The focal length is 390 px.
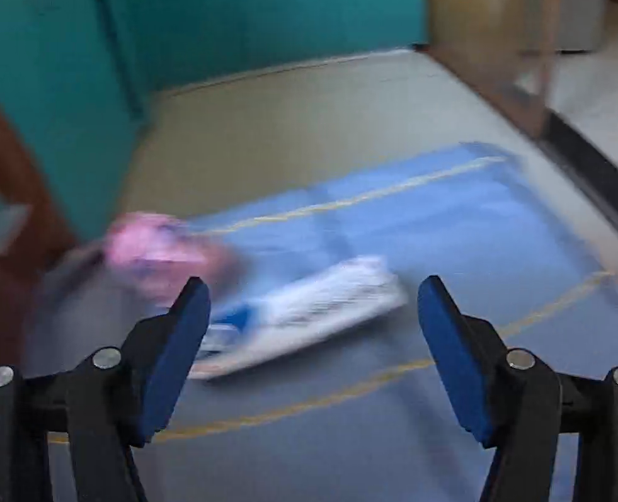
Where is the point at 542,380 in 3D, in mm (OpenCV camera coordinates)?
(48, 29, 67)

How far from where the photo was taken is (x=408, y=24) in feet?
4.78

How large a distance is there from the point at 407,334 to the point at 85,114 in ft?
3.17

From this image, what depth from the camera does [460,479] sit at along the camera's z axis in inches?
6.46

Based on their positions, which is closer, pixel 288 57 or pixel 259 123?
pixel 259 123

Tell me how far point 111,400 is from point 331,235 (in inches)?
9.28

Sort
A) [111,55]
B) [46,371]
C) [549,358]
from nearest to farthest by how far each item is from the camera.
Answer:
[549,358], [46,371], [111,55]

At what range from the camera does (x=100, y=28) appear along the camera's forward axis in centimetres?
91.9

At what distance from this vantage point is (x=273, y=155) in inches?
44.95

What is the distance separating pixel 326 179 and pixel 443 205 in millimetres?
771

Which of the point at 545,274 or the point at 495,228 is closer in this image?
the point at 545,274

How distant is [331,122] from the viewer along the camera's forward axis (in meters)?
1.23

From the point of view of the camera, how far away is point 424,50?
5.168ft

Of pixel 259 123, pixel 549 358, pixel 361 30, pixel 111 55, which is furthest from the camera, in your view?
pixel 361 30

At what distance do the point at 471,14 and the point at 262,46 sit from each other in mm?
857

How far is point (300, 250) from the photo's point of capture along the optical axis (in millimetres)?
286

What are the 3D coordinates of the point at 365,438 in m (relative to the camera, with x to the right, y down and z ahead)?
(0.029, 0.102, 0.190)

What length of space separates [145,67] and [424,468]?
163.1 cm

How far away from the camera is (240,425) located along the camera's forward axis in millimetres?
205

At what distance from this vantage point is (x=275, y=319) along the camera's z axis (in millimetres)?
223

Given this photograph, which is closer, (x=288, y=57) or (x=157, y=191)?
(x=157, y=191)

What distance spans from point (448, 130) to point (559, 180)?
1.295 feet

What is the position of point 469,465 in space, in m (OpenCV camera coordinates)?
(0.081, 0.116, 0.168)
